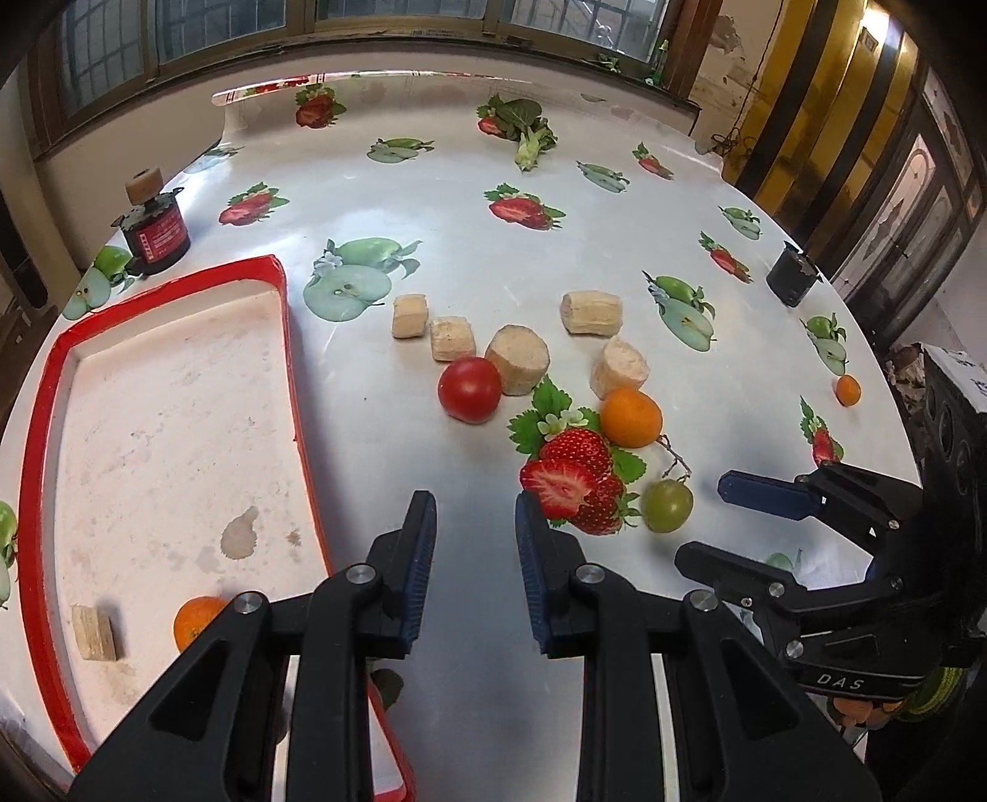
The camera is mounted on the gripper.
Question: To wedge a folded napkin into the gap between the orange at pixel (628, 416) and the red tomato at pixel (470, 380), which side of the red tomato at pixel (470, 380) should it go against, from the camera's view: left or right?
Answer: right

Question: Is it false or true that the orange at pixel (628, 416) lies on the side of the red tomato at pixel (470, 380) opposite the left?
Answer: true

